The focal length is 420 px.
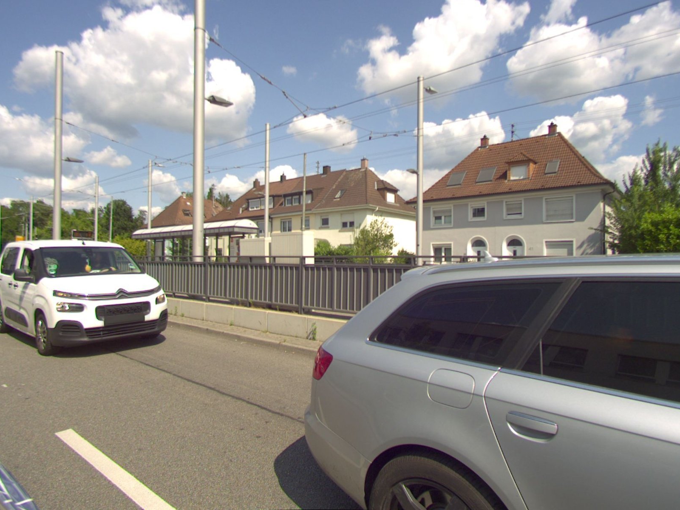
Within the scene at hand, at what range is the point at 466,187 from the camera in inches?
1316

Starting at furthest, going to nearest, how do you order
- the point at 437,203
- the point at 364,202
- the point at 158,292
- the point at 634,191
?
the point at 364,202 > the point at 437,203 > the point at 634,191 > the point at 158,292

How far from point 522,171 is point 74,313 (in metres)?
31.0

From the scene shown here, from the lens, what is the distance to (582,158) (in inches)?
1155

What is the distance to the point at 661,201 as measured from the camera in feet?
78.8

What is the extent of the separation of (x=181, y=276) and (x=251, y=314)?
111 inches

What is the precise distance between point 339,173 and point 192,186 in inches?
1471

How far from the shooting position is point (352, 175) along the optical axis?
4430 cm

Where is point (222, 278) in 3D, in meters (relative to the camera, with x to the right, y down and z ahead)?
(-2.40, 0.46, 8.53)

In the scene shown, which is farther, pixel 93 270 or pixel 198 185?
pixel 198 185

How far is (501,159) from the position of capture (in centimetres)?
3379

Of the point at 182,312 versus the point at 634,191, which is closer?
the point at 182,312

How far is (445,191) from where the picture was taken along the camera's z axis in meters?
34.3

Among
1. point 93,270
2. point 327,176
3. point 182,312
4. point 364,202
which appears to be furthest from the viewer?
point 327,176

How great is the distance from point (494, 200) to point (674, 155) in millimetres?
10375

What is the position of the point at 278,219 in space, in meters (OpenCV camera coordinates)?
(-6.67, -3.72, 45.74)

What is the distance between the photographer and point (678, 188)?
2284 centimetres

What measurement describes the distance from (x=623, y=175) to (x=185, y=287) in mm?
23576

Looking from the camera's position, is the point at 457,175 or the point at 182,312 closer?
the point at 182,312

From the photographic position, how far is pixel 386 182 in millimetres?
42818

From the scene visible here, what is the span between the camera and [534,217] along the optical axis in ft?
96.1

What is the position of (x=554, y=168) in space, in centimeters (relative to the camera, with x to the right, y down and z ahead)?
(1482, -578, 2981)

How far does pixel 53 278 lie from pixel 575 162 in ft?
103
